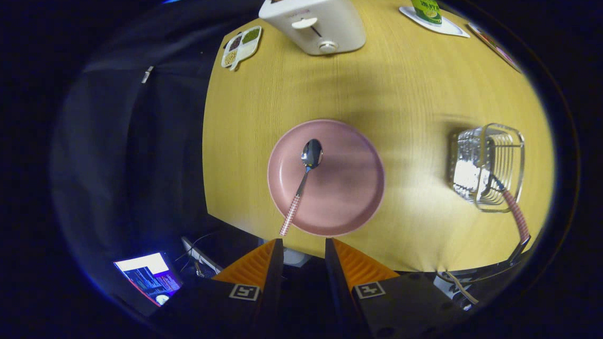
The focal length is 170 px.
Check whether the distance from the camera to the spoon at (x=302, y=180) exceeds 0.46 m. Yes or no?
No
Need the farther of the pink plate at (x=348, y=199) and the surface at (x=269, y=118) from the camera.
The surface at (x=269, y=118)
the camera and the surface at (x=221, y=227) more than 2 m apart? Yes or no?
No
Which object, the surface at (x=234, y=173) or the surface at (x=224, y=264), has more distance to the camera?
The surface at (x=224, y=264)
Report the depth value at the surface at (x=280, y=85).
0.332 m
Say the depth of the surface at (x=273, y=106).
0.345 m
